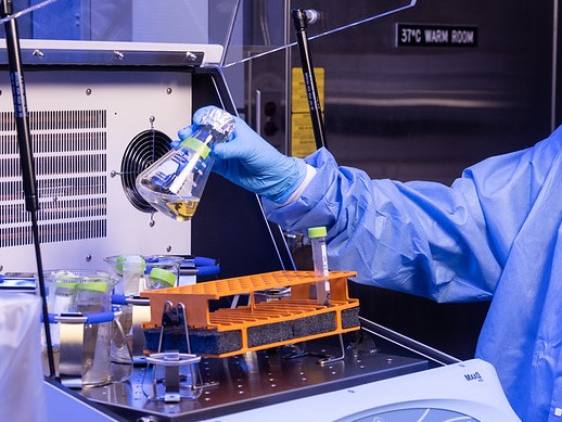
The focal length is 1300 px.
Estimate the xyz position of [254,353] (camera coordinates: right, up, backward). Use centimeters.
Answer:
(-4, -19, -177)

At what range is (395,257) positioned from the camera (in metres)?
2.07

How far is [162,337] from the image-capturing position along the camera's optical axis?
5.36ft

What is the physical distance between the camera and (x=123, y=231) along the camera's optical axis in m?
1.98

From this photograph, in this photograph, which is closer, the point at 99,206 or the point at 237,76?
the point at 99,206

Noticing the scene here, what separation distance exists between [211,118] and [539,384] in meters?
0.67

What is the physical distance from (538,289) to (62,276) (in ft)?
2.63

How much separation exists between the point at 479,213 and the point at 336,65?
45.5 inches

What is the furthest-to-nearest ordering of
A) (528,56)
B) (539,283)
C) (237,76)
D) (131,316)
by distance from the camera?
(528,56) → (237,76) → (539,283) → (131,316)

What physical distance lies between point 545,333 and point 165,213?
0.64 metres

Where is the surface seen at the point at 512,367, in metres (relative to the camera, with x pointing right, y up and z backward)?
(0.37, -0.25, -2.09)

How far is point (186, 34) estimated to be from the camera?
6.61ft

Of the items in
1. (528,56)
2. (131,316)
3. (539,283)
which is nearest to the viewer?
(131,316)

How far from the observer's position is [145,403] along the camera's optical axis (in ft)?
4.88

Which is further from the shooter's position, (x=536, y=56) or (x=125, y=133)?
(x=536, y=56)

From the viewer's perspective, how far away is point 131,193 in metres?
1.99

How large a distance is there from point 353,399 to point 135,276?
1.37 feet

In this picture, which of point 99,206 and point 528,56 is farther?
point 528,56

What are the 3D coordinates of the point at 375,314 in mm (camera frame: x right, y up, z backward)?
(244, -265, -3344)

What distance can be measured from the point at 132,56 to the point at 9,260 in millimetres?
348

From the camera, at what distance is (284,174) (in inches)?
75.4

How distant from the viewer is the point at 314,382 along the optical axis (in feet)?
5.30

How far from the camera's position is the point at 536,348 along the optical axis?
2.03 metres
